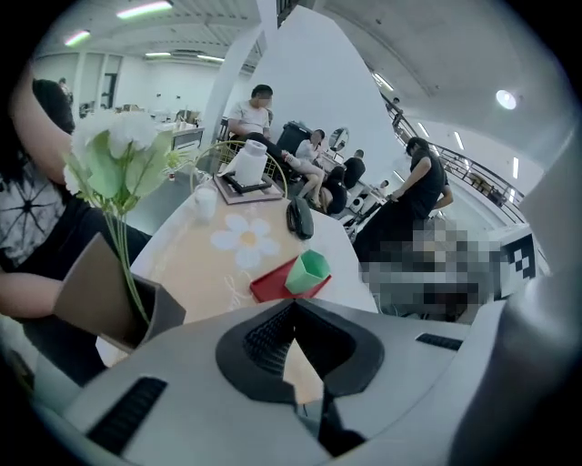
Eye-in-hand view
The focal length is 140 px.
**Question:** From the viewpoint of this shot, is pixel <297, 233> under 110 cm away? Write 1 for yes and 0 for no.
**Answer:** 1

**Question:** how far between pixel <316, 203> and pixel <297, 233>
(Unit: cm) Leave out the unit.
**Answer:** 175.5

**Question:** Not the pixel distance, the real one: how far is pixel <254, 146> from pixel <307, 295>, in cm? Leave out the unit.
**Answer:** 43.4

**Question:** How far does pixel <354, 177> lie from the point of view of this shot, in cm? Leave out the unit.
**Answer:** 252.4

